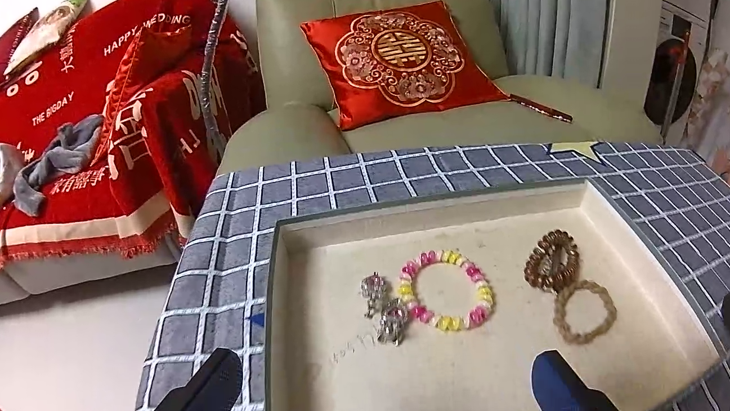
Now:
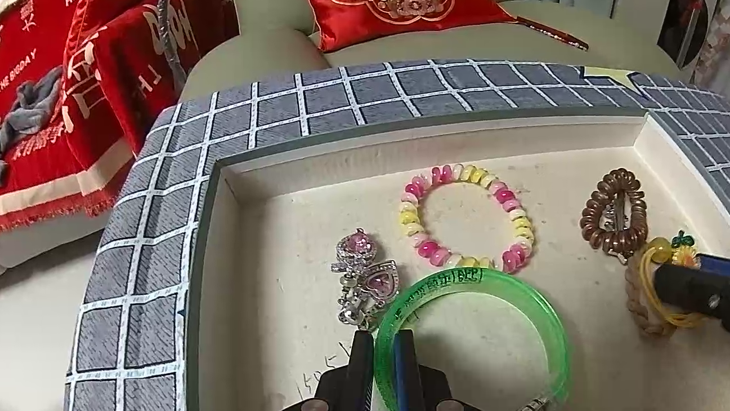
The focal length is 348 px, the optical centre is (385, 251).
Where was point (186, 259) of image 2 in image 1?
[250, 285]
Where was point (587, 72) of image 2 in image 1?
[554, 148]
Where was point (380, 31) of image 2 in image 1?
[390, 112]
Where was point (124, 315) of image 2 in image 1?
[201, 320]
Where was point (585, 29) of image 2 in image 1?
[570, 102]
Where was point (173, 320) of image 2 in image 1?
[242, 323]
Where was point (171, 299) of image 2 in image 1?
[240, 310]
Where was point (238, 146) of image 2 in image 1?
[283, 211]
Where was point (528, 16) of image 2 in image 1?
[520, 93]
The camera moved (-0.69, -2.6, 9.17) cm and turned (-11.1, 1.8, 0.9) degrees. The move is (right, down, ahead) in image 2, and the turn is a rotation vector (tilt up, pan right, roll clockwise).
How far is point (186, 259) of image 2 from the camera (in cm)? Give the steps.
In image 1: (250, 285)
Lens distortion: too large to triangulate
Depth: about 16.9 cm
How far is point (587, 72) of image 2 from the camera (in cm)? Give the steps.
In image 1: (554, 148)
Lens distortion: too large to triangulate
Depth: about 28.6 cm
